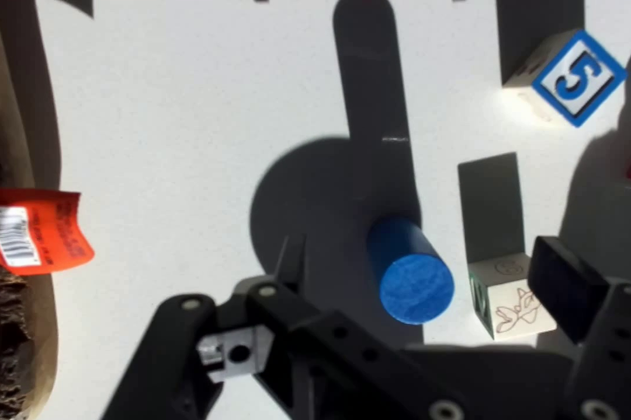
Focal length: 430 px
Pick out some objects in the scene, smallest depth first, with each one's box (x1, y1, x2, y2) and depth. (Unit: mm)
- blue cylinder: [367, 216, 455, 324]; 164 mm
- blue round object: [379, 254, 455, 324]; 164 mm
- wooden alphabet block: [504, 30, 627, 127]; 176 mm
- wooden alphabet block: [469, 253, 557, 340]; 199 mm

